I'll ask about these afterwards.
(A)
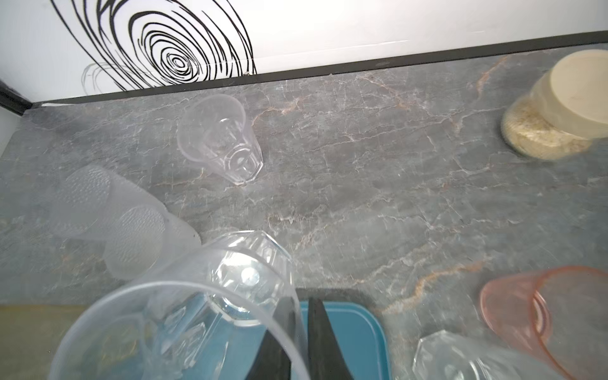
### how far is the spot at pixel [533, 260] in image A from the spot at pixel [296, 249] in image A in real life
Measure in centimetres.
approx 25.0 centimeters

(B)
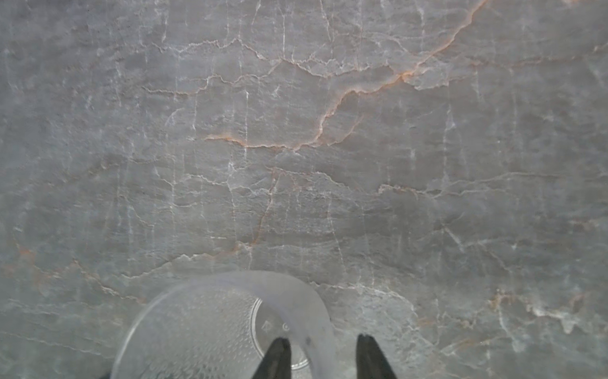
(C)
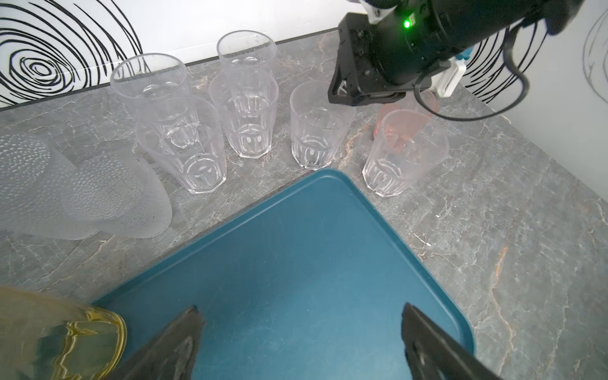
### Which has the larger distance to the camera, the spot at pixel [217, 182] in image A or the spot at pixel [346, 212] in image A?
The spot at pixel [217, 182] in image A lies farther out.

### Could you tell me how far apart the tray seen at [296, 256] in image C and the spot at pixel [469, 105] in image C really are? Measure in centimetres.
Approximately 46.7 centimeters.

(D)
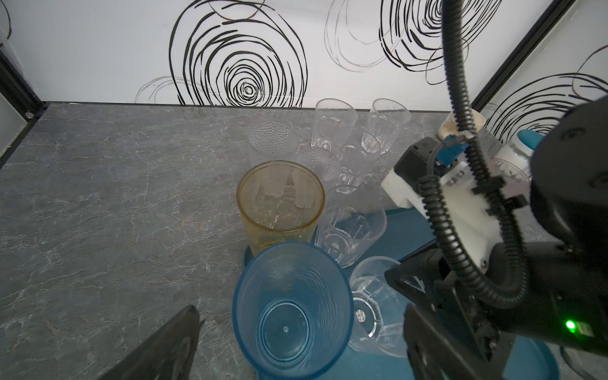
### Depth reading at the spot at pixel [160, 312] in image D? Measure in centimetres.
About 25.0 centimeters.

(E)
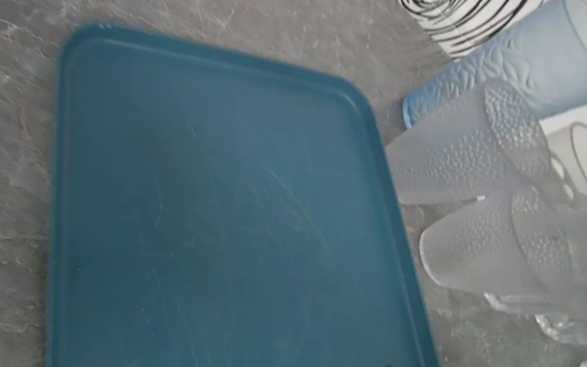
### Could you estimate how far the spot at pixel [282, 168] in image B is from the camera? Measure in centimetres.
The depth is 17.3 centimeters.

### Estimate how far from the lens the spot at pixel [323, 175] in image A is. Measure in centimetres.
Estimated at 29.3 centimeters.

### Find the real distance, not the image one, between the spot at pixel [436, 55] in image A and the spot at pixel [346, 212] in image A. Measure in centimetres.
I'd say 28.1 centimeters.

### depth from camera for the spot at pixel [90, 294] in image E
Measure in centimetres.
The spot at pixel [90, 294] in image E sits about 18.5 centimeters away.

